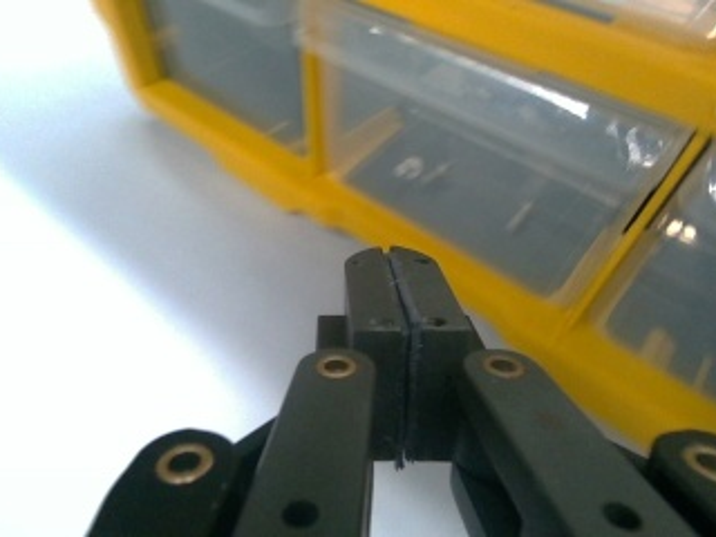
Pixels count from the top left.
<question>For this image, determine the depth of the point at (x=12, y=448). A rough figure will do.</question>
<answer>Somewhere near 7 inches.</answer>
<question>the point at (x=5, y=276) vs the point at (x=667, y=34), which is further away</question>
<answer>The more distant is the point at (x=5, y=276).</answer>
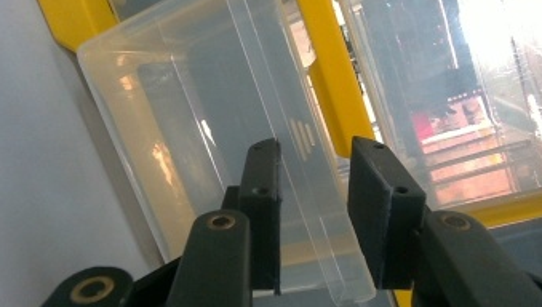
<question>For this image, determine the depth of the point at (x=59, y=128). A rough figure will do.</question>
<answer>Somewhere near 6 inches.</answer>
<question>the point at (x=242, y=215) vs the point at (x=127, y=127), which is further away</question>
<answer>The more distant is the point at (x=127, y=127).</answer>
